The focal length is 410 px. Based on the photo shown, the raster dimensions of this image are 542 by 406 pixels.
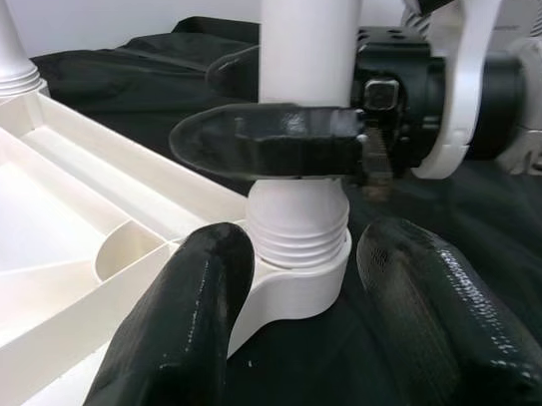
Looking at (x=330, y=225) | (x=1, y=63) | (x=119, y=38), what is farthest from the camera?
(x=119, y=38)

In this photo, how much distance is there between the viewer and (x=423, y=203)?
0.28m

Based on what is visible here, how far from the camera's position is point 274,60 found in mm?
140

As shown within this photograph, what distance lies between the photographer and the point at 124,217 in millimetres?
220

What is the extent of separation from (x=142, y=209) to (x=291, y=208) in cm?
13.2

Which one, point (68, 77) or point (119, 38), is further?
point (119, 38)

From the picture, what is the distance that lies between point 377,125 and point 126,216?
0.14 meters

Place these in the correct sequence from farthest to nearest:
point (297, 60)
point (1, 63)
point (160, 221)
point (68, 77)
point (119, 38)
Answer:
1. point (119, 38)
2. point (68, 77)
3. point (1, 63)
4. point (160, 221)
5. point (297, 60)

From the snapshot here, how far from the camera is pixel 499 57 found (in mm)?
157

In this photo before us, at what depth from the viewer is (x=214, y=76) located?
0.20 m

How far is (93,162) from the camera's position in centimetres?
31.0

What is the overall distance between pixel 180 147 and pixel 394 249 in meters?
0.09

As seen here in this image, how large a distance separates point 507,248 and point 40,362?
251 millimetres

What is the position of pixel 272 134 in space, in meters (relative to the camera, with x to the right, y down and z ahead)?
(0.001, -0.023, 0.133)

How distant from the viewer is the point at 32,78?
36.1 centimetres

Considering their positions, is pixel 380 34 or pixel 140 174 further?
pixel 140 174

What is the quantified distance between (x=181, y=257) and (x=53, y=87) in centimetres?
41.8

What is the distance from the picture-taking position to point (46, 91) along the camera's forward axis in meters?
0.37

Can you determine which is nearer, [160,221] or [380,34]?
[380,34]

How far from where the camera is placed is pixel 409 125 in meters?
0.15

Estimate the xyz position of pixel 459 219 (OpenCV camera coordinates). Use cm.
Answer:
(12.3, 1.1, 26.4)

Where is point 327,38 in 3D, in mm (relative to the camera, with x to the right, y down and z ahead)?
(19, -54, 132)

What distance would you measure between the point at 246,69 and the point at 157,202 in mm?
122
